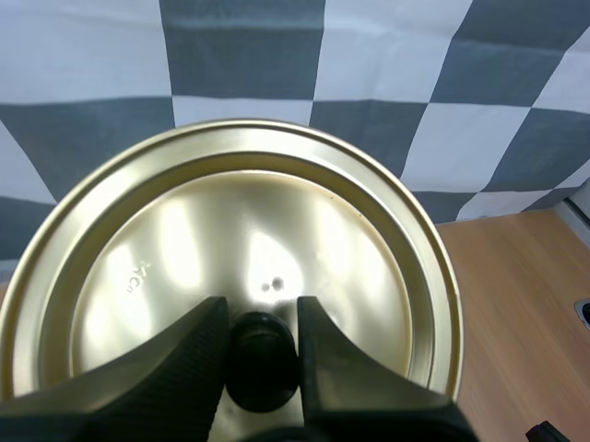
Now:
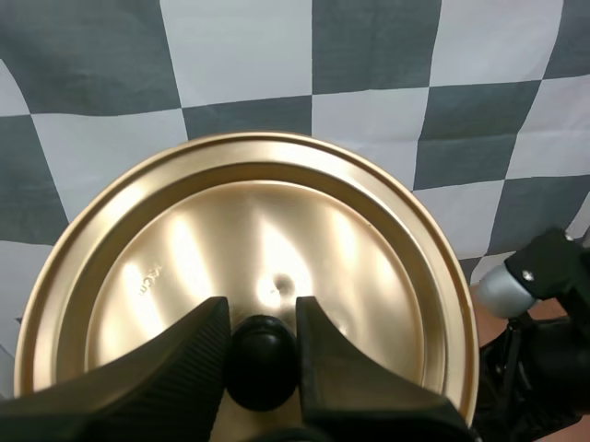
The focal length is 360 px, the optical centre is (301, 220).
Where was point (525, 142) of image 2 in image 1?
[571, 64]
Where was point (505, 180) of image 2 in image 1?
[531, 108]
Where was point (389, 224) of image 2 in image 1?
moved
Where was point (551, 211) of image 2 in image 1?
[564, 153]
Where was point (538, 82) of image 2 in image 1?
out of view
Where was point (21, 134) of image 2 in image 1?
out of view
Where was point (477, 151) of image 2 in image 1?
[514, 66]
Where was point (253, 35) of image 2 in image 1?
out of view
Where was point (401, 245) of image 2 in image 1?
moved
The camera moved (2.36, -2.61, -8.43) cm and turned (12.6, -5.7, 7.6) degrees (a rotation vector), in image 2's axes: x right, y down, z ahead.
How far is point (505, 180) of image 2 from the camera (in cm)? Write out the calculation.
In image 1: (531, 108)
Lens distortion: small
Corrected for the turn = (531, 108) rotated by (-12.6, 5.7, -7.6) degrees = (558, 154)
Parallax in x = 558 - 505 = 53 px
Pixels from centre = 558 - 301 = 257 px
Depth = (focal length * move right - pixels from centre * move ahead) / parallax = (360 * 2.36 - 257 * (-8.43)) / 53 = (849.6 - (-2166.51)) / 53 = 3016.11 / 53 = 56.9 cm
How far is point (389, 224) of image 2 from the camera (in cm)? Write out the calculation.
In image 1: it moved, so can't triangulate
Depth by eye ~ 15.6 cm
